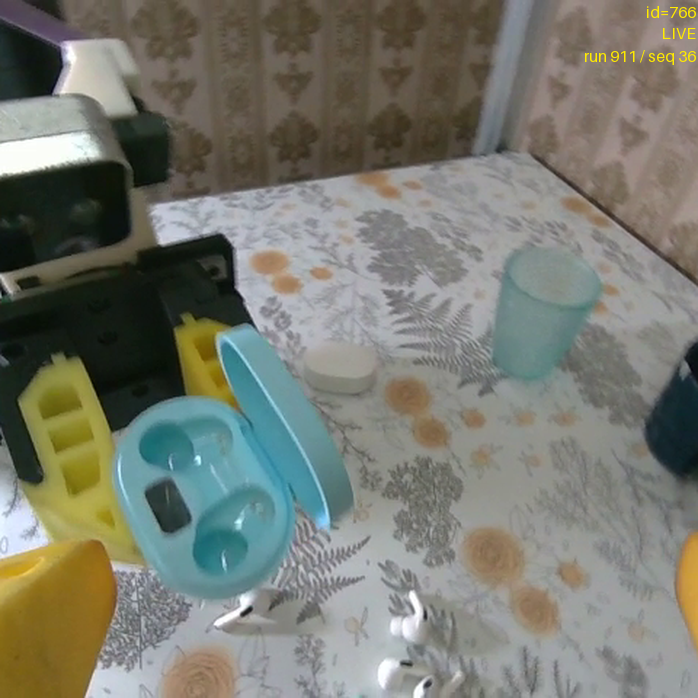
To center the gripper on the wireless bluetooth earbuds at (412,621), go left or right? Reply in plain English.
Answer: Right, I think.
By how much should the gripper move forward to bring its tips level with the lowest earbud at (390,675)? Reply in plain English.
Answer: The lowest earbud at (390,675) is 138 mm ahead.
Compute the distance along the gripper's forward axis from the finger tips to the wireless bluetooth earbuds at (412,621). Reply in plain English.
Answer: About 164 mm along the axis.
